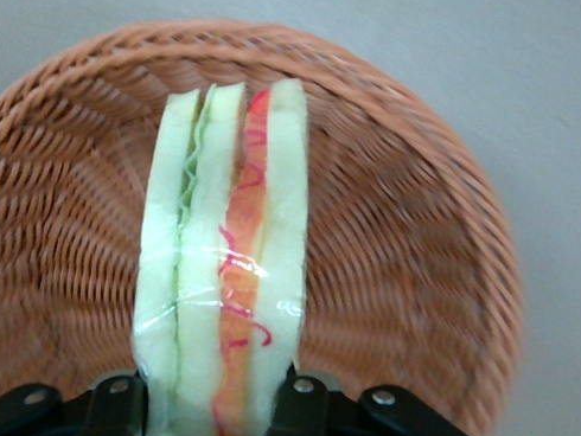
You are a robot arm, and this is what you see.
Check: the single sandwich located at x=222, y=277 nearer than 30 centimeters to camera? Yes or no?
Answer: Yes
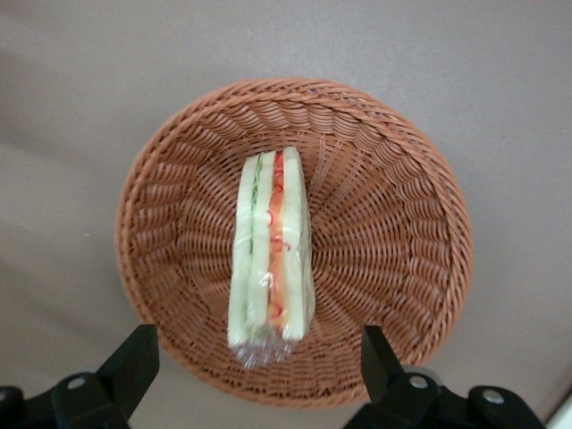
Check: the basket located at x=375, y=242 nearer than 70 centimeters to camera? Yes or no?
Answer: Yes
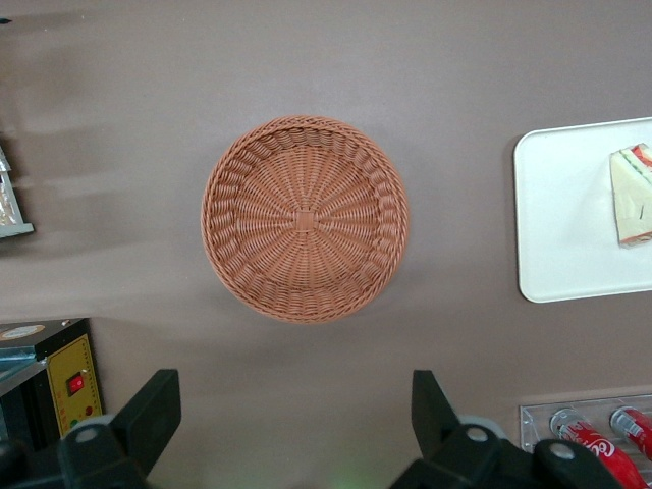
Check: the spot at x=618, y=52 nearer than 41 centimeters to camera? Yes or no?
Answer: No
